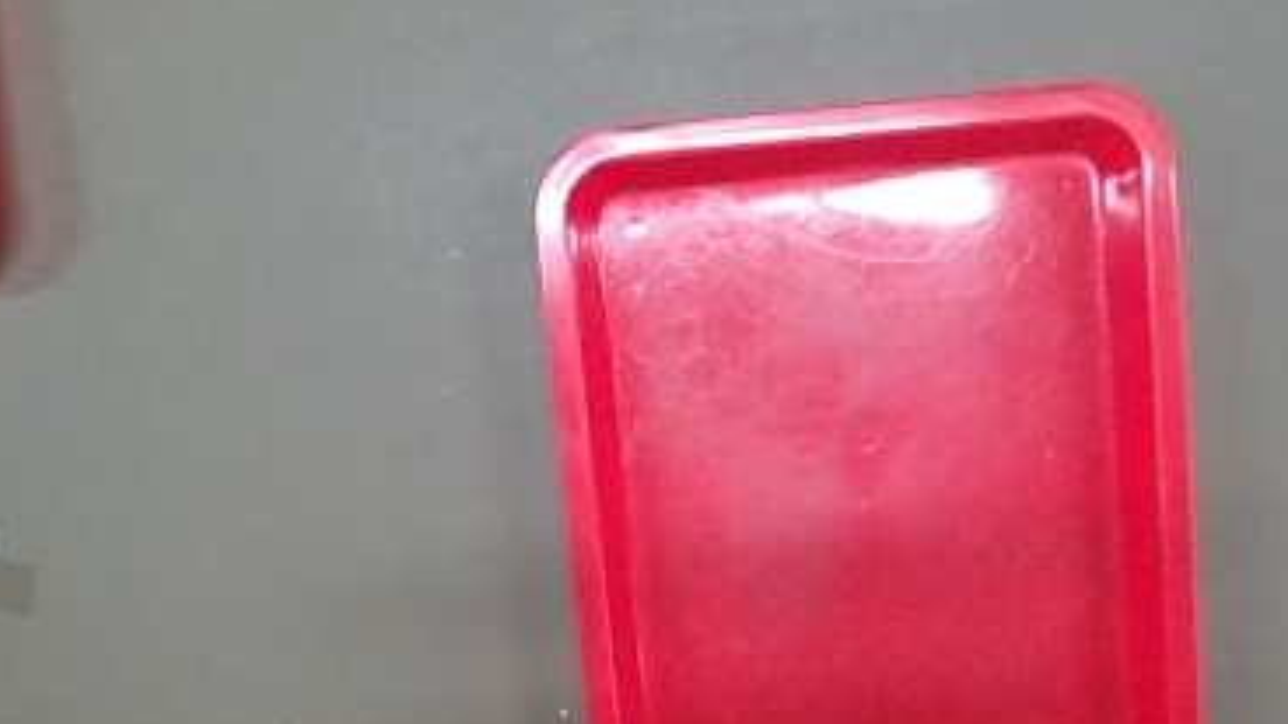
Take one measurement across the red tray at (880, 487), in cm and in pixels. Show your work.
Actual span: about 26.4 cm
Edges: (567, 523), (1190, 464)
Span in pixels = sqrt((1190 - 567)^2 + (523 - 464)^2) = 626 px
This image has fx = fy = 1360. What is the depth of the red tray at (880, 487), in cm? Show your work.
Depth = focal length * actual span / span in pixels = 1360 * 26.4 / 626 = 57.4 cm
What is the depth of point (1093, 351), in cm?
58.9
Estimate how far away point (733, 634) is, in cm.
60.9
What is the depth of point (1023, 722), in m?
0.61
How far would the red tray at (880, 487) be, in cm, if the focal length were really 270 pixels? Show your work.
Depth = focal length * actual span / span in pixels = 270 * 26.4 / 626 = 11.4 cm
